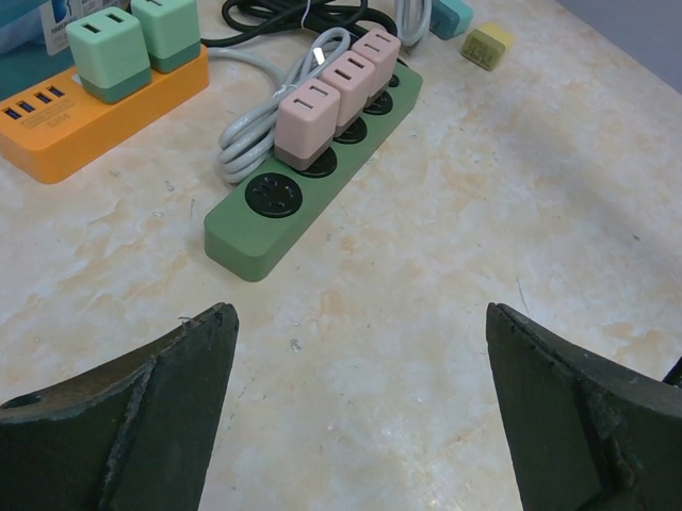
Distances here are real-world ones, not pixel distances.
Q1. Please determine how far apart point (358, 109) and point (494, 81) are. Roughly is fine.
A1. It comes to 23 centimetres.

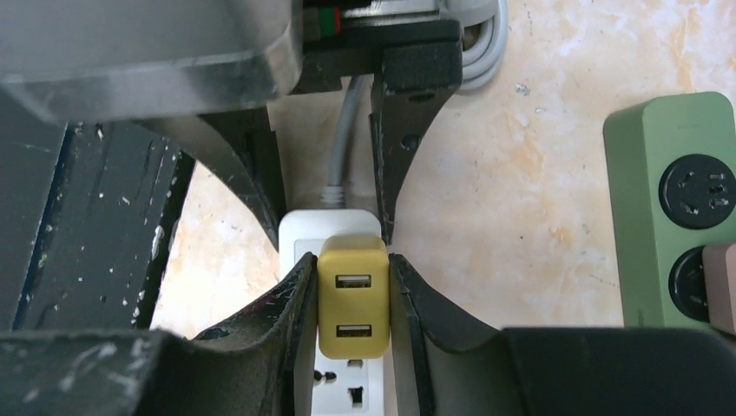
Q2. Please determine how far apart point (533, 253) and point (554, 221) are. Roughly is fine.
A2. It comes to 2 centimetres.

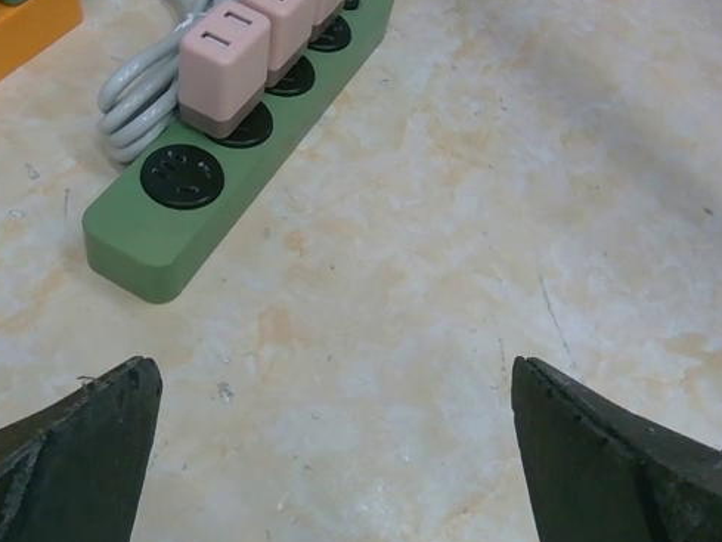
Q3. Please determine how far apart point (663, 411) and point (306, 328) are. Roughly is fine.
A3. It comes to 18 centimetres.

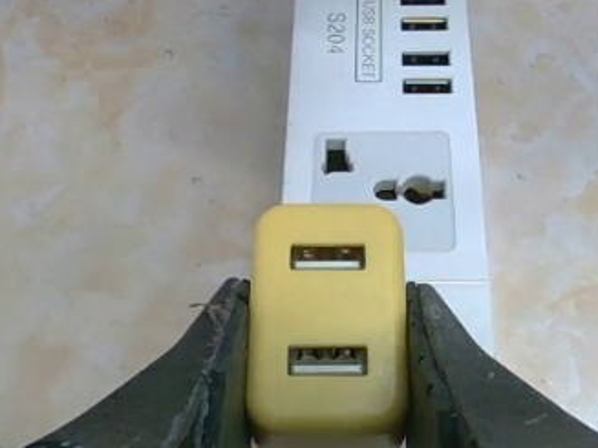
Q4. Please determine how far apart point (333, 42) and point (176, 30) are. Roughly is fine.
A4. It comes to 7 centimetres.

